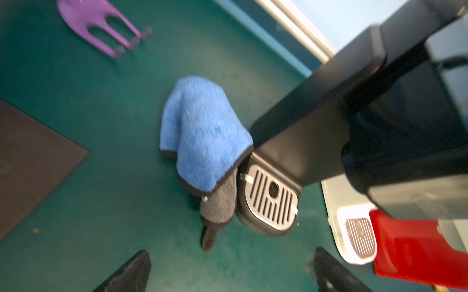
Q1. how far from the drip tray at (272, 204) are the gripper tips right now
Answer in a sentence.
A1. The gap from the gripper tips to the drip tray at (272, 204) is around 5.8 in.

